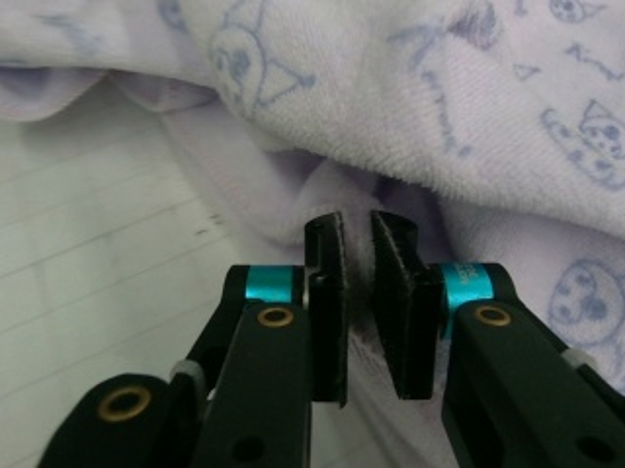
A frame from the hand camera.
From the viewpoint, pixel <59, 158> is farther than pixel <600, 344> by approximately 6 cm.
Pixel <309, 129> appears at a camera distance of 10 cm.
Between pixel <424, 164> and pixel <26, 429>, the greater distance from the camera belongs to pixel <26, 429>.
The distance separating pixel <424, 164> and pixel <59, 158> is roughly 14 cm.
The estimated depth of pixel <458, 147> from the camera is 9 cm.
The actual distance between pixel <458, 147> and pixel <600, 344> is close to 6 cm.
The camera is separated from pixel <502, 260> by 10 cm.
